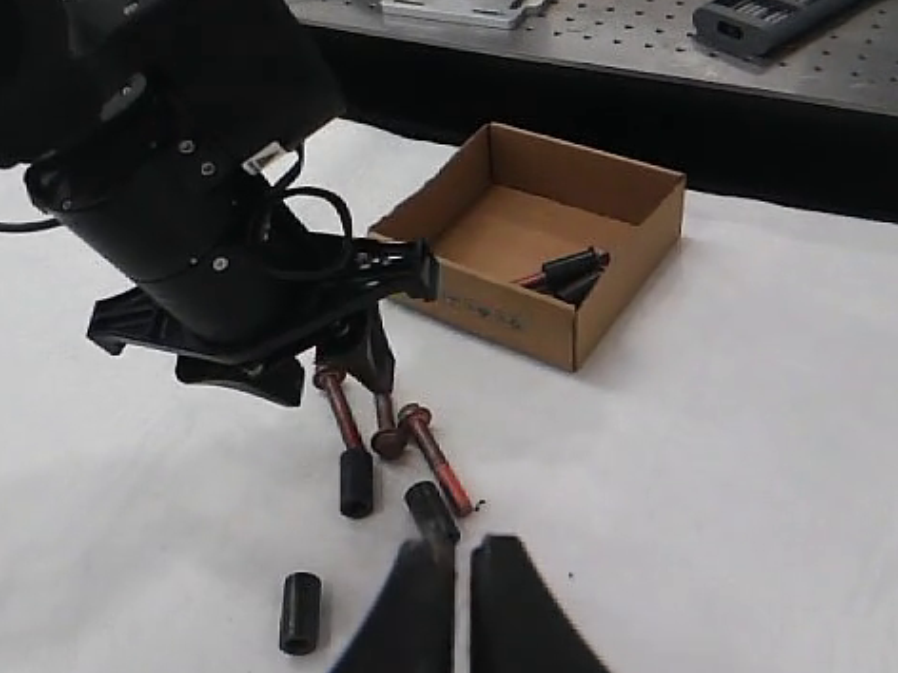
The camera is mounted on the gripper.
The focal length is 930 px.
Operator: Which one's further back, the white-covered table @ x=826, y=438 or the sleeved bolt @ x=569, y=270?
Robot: The sleeved bolt is the farther one.
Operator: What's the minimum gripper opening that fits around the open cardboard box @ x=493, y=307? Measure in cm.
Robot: 16.1 cm or so.
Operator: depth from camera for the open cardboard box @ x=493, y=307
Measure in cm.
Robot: The depth is 54.1 cm.
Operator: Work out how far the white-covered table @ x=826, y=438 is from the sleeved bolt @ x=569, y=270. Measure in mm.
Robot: 174 mm or so.
